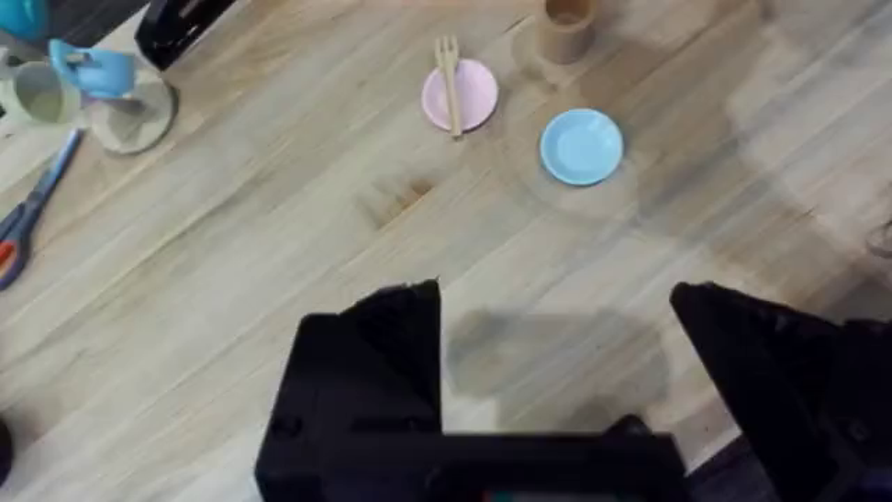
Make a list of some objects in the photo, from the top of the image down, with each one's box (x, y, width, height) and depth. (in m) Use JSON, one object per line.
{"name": "wooden cup", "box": [537, 0, 58, 64], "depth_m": 0.474}
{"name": "wooden fork", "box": [435, 35, 28, 103], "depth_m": 0.545}
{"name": "light blue cup", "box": [49, 39, 86, 60], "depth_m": 0.475}
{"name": "white cup", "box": [0, 47, 82, 77], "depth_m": 0.452}
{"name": "pink plate", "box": [422, 59, 76, 72], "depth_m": 0.531}
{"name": "blue plate", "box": [539, 109, 85, 76], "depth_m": 0.507}

